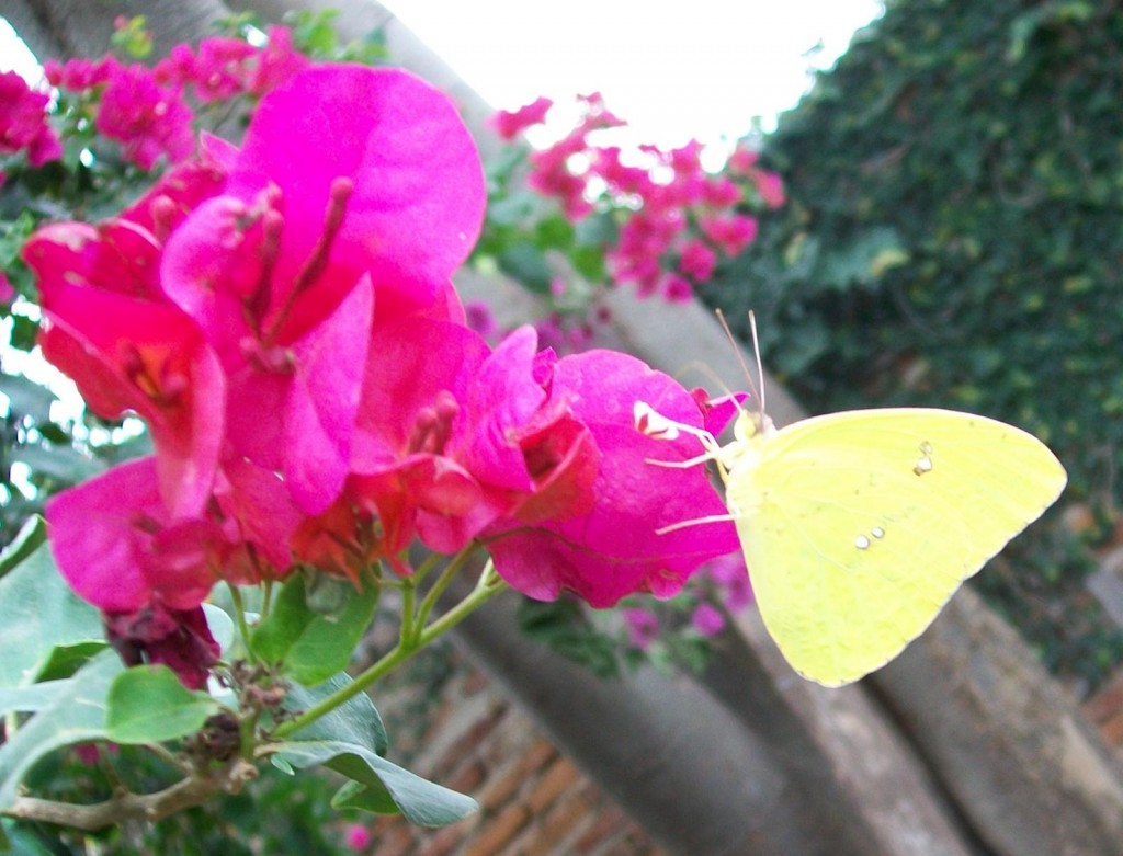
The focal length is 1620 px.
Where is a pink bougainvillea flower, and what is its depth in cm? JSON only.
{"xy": [324, 253], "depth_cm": 15.2}
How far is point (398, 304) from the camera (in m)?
0.159
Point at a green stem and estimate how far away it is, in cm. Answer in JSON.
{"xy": [401, 652], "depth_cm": 16.5}
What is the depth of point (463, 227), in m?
0.158
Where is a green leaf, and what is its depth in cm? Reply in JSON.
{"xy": [379, 782], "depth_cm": 16.8}
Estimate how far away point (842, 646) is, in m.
0.250
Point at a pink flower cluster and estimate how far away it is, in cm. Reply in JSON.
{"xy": [339, 379], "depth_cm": 14.7}
